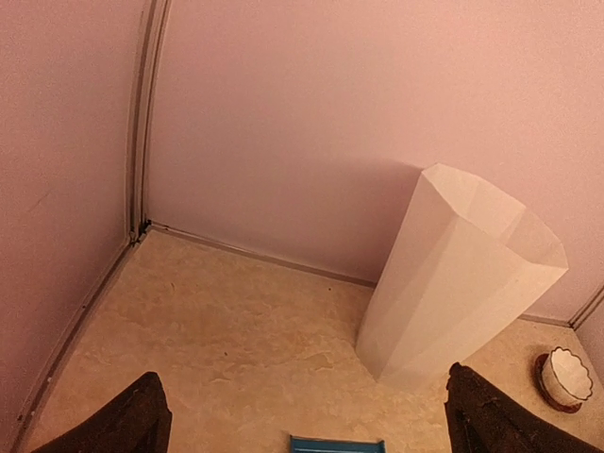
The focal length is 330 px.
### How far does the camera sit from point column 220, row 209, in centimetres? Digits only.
57.2

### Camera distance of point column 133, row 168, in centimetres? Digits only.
50.8

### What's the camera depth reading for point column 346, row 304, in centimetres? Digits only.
57.5

